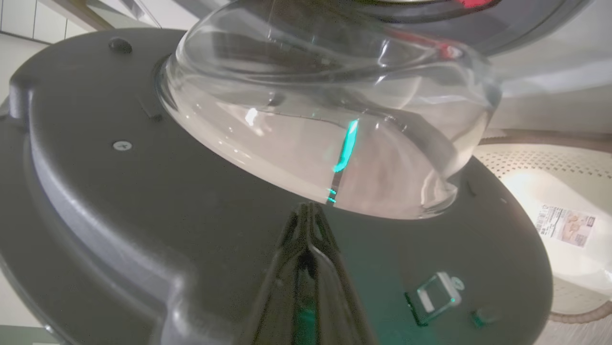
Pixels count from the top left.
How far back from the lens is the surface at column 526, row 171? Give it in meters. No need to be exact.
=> Around 0.45 meters
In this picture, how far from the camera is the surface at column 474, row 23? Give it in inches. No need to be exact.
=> Around 10 inches
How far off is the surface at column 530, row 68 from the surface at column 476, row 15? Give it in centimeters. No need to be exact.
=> Around 9 centimeters
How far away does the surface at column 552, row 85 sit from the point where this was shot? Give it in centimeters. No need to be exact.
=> Around 26 centimeters
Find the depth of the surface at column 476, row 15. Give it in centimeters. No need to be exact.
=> Around 27 centimeters
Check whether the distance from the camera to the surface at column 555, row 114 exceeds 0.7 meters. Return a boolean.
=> False
